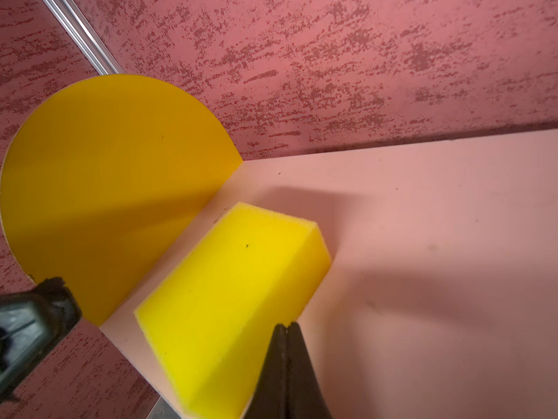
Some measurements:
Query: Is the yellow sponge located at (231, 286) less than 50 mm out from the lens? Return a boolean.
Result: false
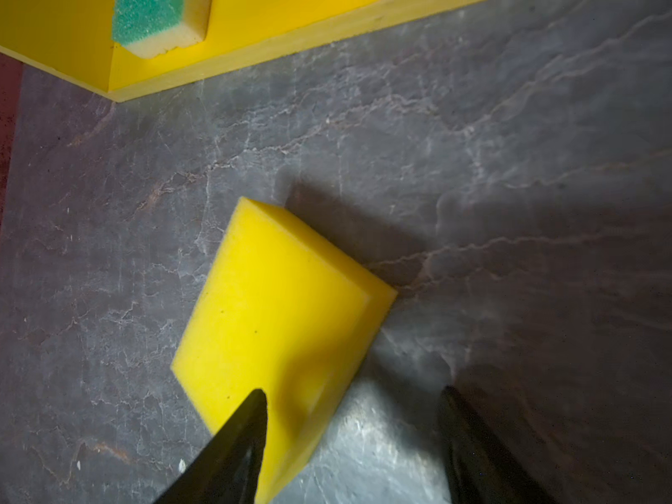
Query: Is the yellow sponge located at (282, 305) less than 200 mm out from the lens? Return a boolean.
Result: true
